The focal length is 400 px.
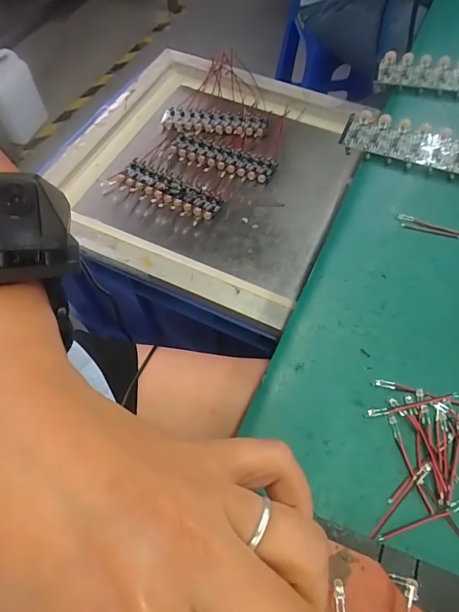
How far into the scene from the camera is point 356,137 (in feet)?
1.06

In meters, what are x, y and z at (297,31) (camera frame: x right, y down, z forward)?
(0.177, -0.719, 1.054)

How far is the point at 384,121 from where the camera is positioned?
32.9 centimetres

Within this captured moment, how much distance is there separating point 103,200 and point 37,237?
0.45 metres

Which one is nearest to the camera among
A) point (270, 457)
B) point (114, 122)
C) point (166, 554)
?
point (166, 554)

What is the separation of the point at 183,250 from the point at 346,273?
291 millimetres

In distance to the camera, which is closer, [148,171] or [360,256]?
[360,256]

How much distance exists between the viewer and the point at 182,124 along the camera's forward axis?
624 mm

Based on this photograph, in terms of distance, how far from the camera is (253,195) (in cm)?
56.8

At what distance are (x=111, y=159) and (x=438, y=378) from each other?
0.53 metres

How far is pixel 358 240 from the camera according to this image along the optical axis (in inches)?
10.96

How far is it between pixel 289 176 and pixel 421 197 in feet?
1.02

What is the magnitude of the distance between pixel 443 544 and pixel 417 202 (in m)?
0.22

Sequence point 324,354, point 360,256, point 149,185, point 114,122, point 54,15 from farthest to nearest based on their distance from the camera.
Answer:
point 54,15 > point 114,122 > point 149,185 > point 360,256 > point 324,354

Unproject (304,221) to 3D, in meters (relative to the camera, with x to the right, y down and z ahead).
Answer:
(0.099, -0.111, 0.527)

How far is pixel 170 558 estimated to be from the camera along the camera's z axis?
0.10 m

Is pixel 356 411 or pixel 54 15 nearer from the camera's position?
pixel 356 411

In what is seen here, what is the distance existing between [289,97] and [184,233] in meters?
0.29

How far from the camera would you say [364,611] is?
0.488 ft

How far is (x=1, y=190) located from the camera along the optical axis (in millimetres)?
147

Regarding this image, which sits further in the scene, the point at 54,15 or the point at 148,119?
the point at 54,15

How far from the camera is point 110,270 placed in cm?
51.2

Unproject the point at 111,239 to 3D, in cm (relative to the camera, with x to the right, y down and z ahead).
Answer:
(-14.6, -8.2, 49.9)
